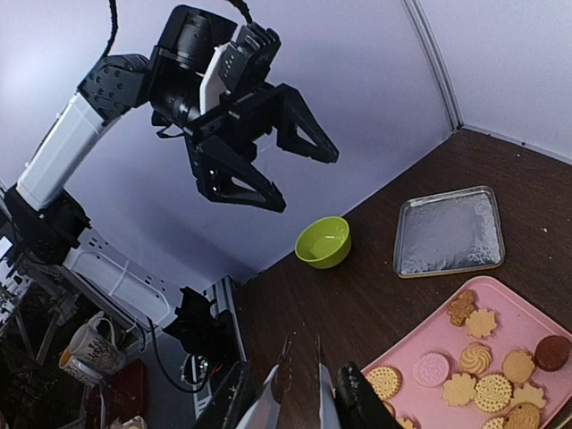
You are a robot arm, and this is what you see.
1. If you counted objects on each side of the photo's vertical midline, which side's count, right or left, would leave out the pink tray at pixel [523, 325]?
left
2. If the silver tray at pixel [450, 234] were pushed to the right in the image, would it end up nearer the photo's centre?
no
